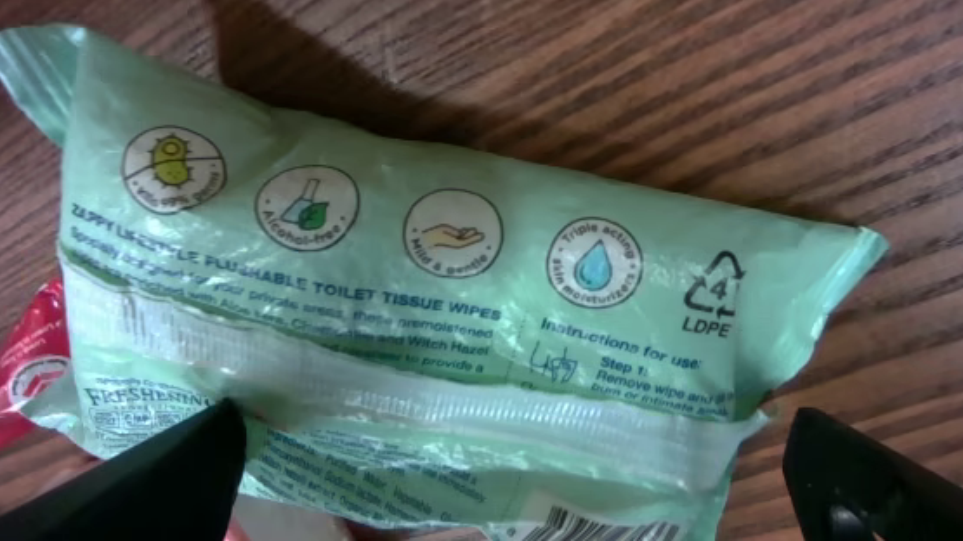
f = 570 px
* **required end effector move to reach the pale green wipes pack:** 0.1 centimeters to the left; 2.6 centimeters up; 0.7 centimeters back
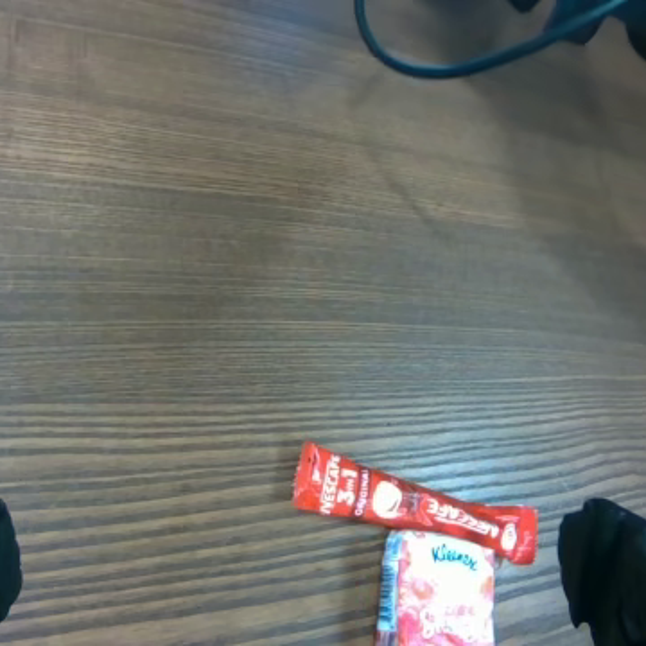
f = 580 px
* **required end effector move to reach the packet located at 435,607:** 6.4 centimeters to the right; 17.0 centimeters down; 11.7 centimeters forward
